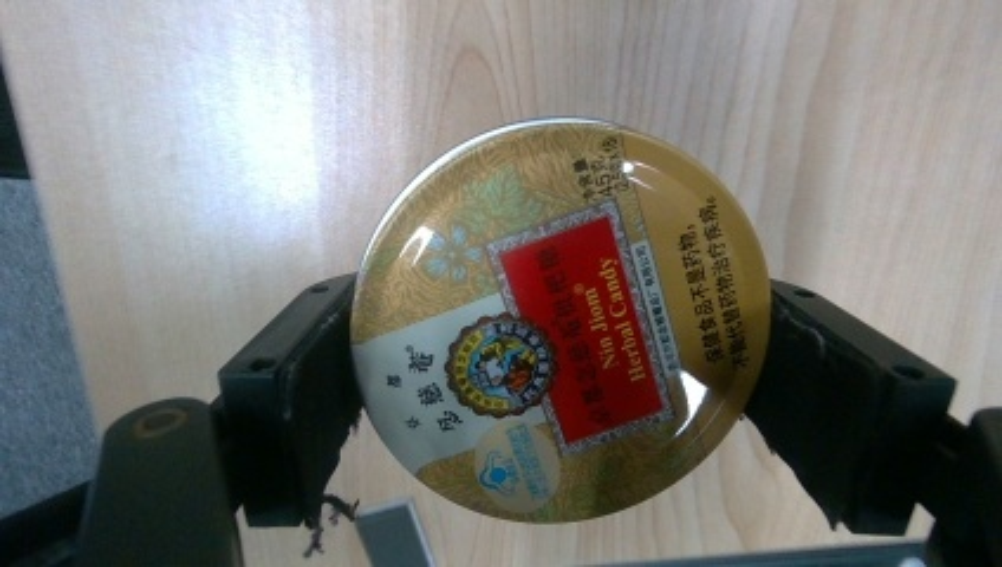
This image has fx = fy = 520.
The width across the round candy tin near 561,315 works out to 3 inches.
